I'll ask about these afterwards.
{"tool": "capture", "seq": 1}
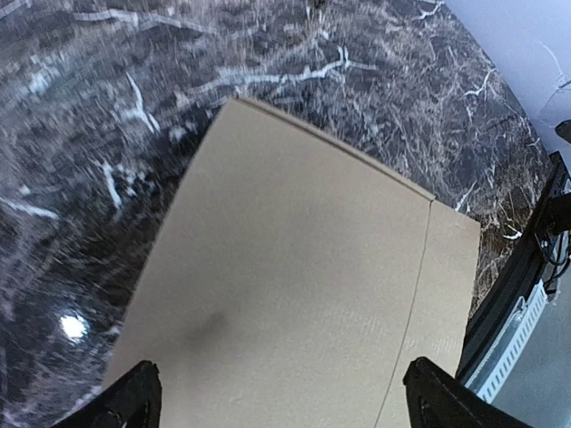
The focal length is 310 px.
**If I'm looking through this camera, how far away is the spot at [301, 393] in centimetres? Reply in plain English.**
Estimated at 17.1 cm.

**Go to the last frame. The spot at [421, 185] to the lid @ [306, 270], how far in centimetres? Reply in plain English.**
That's roughly 20.2 cm.

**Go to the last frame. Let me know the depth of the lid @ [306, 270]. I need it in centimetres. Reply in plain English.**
About 19.2 cm.

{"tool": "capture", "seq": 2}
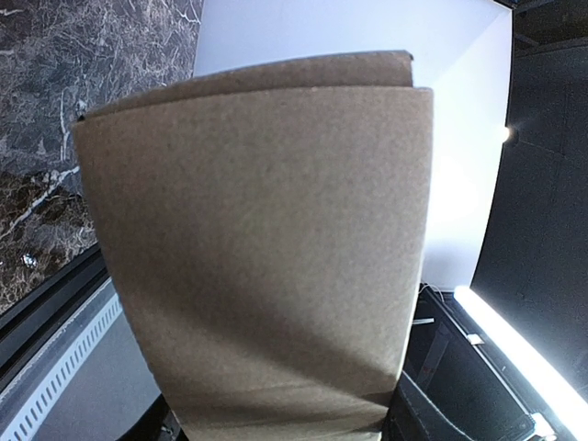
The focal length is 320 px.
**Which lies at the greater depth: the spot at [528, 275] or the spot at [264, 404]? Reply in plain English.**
It's the spot at [528, 275].

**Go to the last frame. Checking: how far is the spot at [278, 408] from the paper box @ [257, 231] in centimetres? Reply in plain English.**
approx 4.8 cm

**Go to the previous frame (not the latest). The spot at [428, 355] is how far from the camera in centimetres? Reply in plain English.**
It's about 20.2 cm away.

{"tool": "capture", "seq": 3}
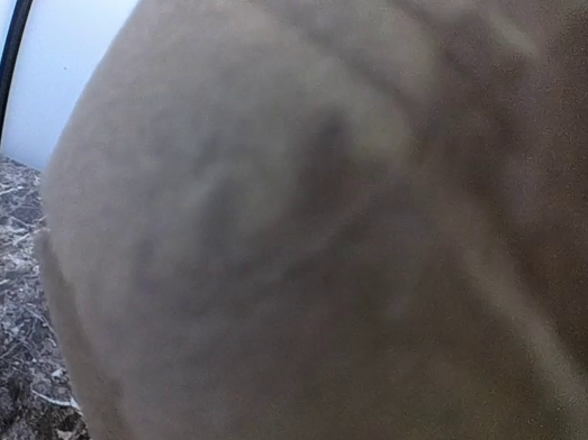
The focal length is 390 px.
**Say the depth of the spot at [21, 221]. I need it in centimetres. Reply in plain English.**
The depth is 54.0 cm.

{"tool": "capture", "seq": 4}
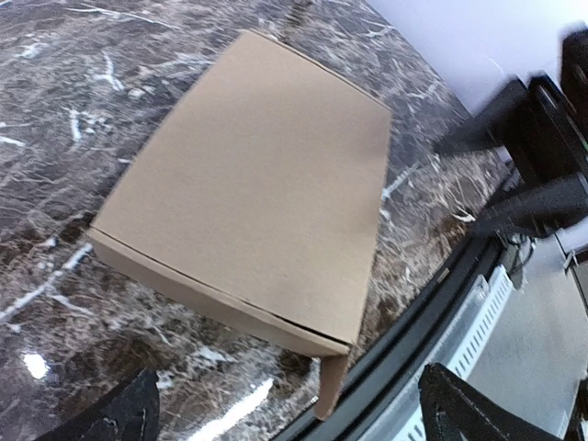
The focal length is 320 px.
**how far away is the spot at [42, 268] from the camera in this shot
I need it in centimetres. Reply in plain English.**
18.6 cm or so.

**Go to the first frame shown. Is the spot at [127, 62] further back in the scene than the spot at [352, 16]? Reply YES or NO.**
NO.

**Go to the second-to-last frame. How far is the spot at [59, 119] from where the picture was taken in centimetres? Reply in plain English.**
Depth: 77.0 cm.

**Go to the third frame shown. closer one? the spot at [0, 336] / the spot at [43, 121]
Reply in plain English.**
I'd say the spot at [0, 336].

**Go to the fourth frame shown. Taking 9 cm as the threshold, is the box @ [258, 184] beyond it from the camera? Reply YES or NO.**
YES.

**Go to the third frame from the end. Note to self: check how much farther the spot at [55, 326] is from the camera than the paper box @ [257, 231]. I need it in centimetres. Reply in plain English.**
19.9 cm farther.

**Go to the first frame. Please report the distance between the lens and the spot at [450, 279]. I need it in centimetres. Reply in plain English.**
Around 22.3 cm.

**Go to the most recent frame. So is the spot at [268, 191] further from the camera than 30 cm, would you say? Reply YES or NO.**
NO.

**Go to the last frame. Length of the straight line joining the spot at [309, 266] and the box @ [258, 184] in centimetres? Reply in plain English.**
About 6.5 cm.

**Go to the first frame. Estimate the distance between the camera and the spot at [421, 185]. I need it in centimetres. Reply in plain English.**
Estimated at 32.3 cm.

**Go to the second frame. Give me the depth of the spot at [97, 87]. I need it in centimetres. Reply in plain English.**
29.5 cm, roughly.

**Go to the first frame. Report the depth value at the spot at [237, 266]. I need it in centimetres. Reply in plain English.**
The depth is 17.9 cm.

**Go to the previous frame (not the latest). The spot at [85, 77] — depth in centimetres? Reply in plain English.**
About 73.9 cm from the camera.

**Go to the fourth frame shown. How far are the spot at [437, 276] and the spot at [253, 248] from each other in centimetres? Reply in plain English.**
Approximately 25.2 cm.

